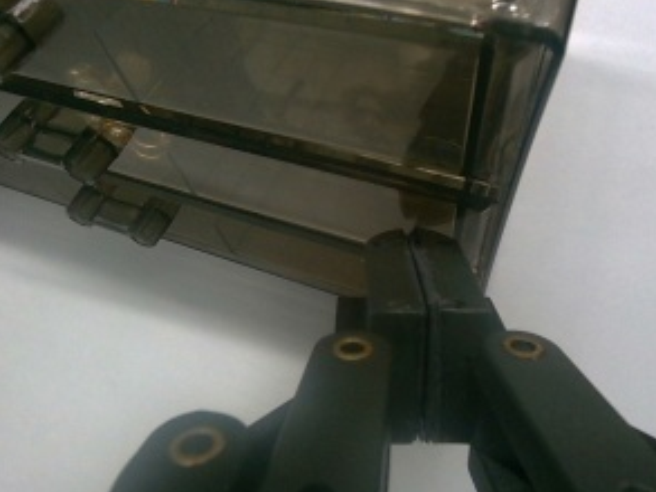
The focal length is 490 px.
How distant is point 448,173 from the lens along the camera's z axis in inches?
3.51

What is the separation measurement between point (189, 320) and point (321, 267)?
0.180 ft

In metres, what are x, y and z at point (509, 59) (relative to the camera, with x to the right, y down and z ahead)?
(0.023, -0.024, 0.060)

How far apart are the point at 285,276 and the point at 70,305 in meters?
0.076

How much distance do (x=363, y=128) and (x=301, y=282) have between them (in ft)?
0.300

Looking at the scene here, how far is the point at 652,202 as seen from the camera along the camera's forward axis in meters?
0.154

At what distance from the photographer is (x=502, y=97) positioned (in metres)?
0.071

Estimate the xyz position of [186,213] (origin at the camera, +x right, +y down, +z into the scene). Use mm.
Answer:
(-40, -9, 144)

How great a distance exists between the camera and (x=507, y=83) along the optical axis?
6.8 centimetres

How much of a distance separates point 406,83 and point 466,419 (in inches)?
2.04

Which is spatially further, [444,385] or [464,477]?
[464,477]

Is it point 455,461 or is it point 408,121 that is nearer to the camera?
point 408,121

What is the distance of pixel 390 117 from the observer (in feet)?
0.235

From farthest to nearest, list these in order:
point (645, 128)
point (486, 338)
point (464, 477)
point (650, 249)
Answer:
point (645, 128) → point (650, 249) → point (464, 477) → point (486, 338)

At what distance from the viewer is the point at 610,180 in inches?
6.36

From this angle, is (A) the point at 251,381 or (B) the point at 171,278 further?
(B) the point at 171,278

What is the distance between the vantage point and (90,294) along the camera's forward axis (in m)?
0.173

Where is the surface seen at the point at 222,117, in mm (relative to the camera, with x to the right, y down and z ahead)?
(-21, -26, 102)

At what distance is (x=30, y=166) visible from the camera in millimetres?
173

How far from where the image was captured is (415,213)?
8.7cm

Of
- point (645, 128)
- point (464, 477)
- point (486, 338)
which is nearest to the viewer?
point (486, 338)

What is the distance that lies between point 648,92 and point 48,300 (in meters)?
0.232

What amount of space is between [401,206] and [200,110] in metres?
0.049
